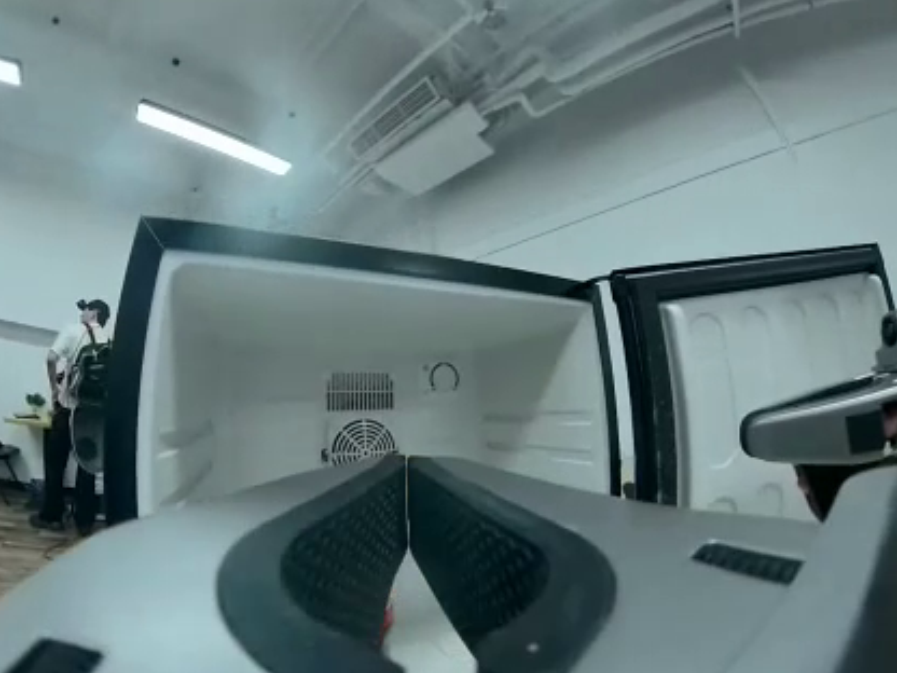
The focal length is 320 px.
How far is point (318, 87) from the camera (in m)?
2.38
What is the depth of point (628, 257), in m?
1.80
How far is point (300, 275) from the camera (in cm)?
20.6
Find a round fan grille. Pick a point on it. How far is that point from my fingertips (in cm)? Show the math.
Where the fingertips would meet: pixel (440, 444), depth ≈ 11.0 cm
Round fan grille: pixel (361, 441), depth ≈ 37.5 cm
Forward = object depth − fingertip depth = 37.5 − 11.0 = 26.5 cm
Right of the fingertips ≈ -7.7 cm
Down from the fingertips ≈ 12.6 cm
Distance = √(forward² + right² + down²) = √(26.5² + (-7.7)² + 12.6²) = 30.3 cm
